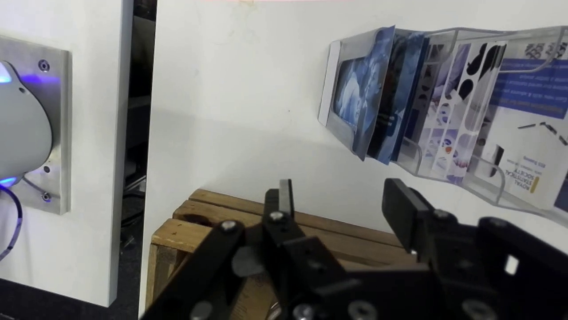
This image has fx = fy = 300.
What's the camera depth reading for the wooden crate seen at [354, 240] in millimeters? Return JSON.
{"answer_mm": 413}
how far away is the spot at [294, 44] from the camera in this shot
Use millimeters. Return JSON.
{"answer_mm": 395}
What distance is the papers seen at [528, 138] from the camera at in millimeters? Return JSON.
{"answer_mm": 223}
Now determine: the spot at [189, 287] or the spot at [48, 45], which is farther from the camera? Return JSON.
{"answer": "spot at [48, 45]"}
